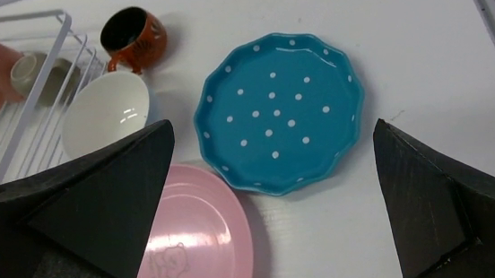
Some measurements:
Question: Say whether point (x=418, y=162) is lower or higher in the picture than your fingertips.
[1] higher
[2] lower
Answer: 2

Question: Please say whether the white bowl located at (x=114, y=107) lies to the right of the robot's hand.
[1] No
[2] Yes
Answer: 1

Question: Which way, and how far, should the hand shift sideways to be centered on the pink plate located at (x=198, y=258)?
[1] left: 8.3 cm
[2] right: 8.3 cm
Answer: 1

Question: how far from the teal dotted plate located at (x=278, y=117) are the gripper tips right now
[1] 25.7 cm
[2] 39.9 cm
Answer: 1

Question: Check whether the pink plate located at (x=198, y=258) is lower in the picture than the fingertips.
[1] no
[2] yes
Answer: 2

